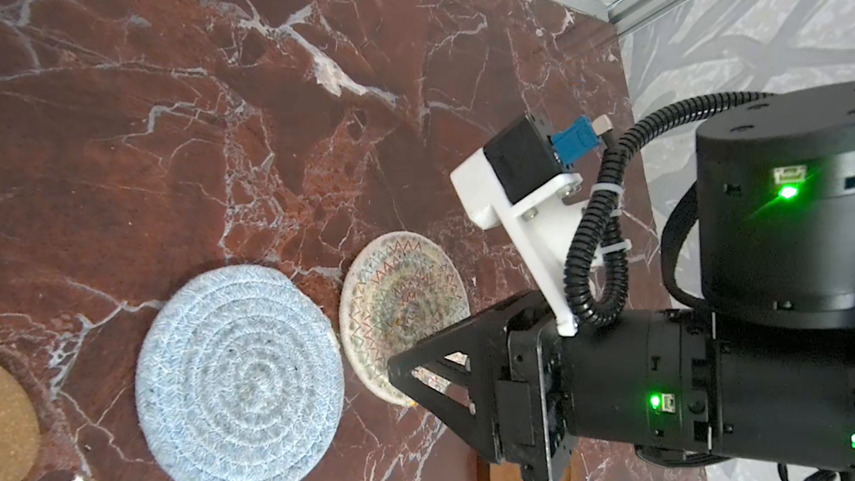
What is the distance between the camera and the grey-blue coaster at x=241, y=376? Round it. About 23 centimetres
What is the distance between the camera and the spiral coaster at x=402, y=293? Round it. About 30 centimetres
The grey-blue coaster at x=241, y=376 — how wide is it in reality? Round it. About 10 centimetres
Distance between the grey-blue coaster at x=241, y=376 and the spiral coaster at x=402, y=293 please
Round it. About 11 centimetres
